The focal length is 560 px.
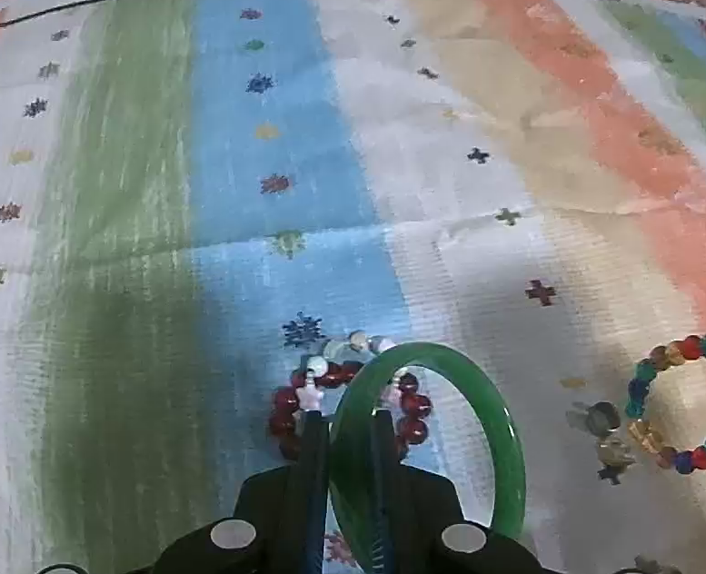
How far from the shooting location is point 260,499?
0.090 metres

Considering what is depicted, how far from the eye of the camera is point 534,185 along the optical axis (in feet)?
1.260

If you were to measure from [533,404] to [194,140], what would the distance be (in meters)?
0.289

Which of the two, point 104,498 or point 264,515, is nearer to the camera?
point 264,515

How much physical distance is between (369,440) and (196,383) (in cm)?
17.8

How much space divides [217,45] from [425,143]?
216mm

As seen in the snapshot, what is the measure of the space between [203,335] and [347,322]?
0.080 meters

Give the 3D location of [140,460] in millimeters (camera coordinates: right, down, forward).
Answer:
(-103, 84, 248)

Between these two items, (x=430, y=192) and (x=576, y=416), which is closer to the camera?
(x=576, y=416)

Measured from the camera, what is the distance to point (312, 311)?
312 mm

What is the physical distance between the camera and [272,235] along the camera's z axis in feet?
1.111

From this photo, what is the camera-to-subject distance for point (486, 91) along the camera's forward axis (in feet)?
1.499

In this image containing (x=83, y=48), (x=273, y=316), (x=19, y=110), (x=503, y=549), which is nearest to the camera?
(x=503, y=549)

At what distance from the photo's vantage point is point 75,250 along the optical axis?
12.50 inches

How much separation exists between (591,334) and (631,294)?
51mm

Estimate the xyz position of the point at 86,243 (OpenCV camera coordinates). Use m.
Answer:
(-0.167, -0.028, 0.322)

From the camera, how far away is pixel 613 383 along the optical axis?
0.980 feet

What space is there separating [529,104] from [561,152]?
0.207 feet

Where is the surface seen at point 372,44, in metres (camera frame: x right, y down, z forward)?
(0.018, -0.225, 0.482)

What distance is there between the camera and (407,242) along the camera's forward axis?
343 mm

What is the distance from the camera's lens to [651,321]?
12.86 inches

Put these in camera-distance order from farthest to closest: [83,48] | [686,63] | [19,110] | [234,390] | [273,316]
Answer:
[686,63] → [83,48] → [19,110] → [273,316] → [234,390]

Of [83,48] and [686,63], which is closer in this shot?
[83,48]
